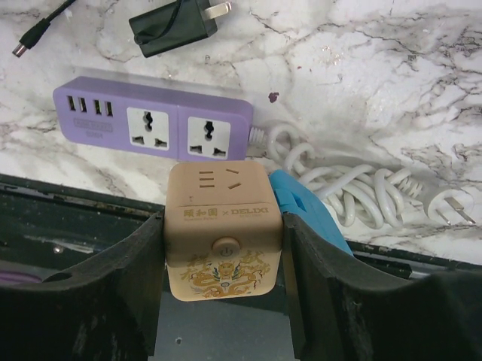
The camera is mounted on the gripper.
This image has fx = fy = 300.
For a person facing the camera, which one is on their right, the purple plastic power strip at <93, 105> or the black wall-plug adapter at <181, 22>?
the purple plastic power strip

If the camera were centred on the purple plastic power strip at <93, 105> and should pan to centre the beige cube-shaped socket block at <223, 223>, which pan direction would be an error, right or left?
left

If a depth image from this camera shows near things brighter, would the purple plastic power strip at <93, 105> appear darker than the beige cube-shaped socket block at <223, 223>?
yes

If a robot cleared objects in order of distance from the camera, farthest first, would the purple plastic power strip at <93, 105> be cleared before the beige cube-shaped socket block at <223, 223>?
yes

